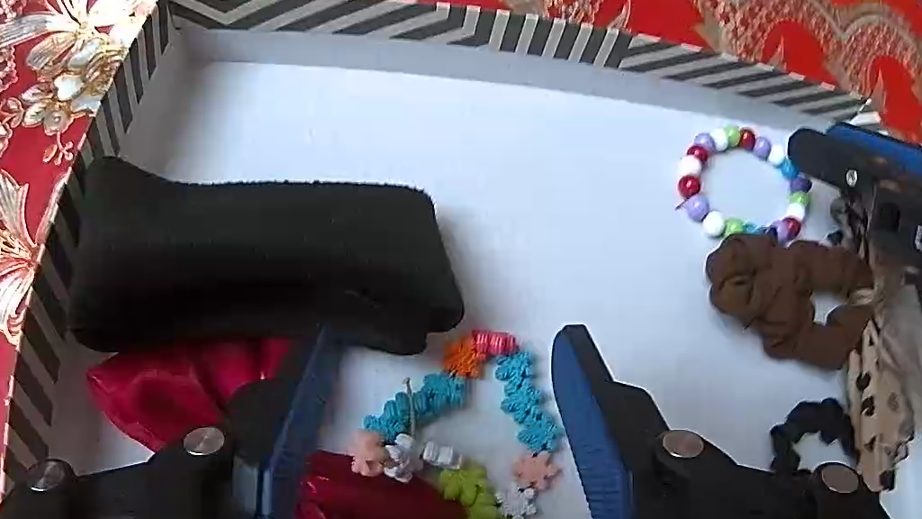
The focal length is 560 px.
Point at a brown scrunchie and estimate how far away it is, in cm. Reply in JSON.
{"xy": [783, 289], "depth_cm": 16.3}
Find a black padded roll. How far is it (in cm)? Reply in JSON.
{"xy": [258, 261], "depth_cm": 13.1}
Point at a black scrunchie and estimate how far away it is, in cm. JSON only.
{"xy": [806, 427], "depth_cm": 15.7}
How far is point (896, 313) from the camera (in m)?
0.16
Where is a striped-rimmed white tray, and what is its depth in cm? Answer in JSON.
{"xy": [491, 26], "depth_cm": 19.8}
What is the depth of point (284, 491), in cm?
7.6
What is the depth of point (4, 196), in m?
0.17
